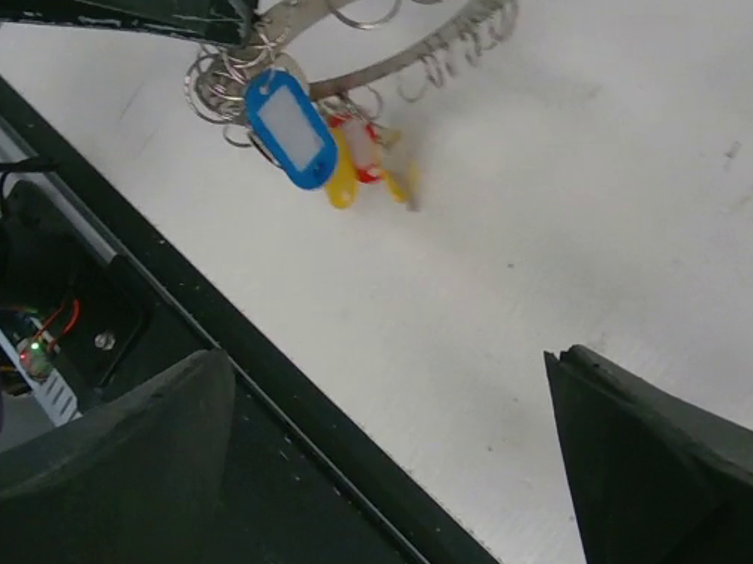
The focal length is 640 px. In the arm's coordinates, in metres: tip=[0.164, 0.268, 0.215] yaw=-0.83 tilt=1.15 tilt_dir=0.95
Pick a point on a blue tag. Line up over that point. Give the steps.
Blue tag: at (285, 120)
Going straight down, the gripper lands at: (561, 395)
Gap right in the picture ≈ -0.053 m
Gap up in the picture ≈ 0.086 m
Picture right, in the arm's axes = (cos(yaw), sin(yaw)) = (cos(-0.83), sin(-0.83)) = (0.675, -0.738)
Picture up, in the arm's axes = (-sin(yaw), cos(yaw)) = (0.738, 0.675)
Move = gap right × picture right + gap up × picture up = -0.053 × (0.675, -0.738) + 0.086 × (0.738, 0.675) = (0.028, 0.097) m
Target = tip + move = (0.164, 0.268) + (0.028, 0.097) = (0.192, 0.365) m
Distance to move = √(0.028² + 0.097²) = 0.101 m
Lined up to begin with (within 0.02 m)? 0.101 ≥ 0.02, so no
